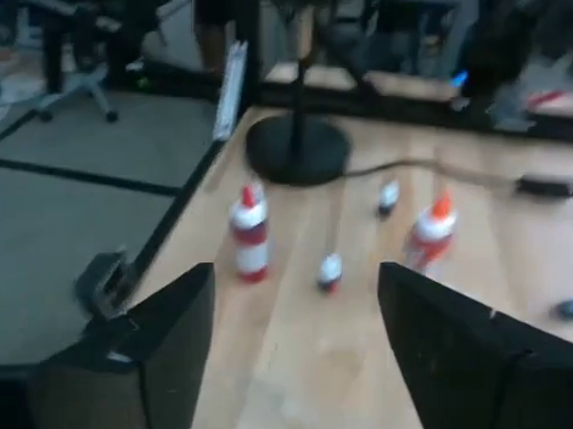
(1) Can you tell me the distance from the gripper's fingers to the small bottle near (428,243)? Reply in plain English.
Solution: The distance separating the small bottle near (428,243) from the fingertips is 10.6 in.
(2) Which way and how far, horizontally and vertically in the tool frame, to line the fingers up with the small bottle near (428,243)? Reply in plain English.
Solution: The sideways and vertical offset from the gripper's axis to the small bottle near (428,243) is 5.1 in right and 3.4 in down.
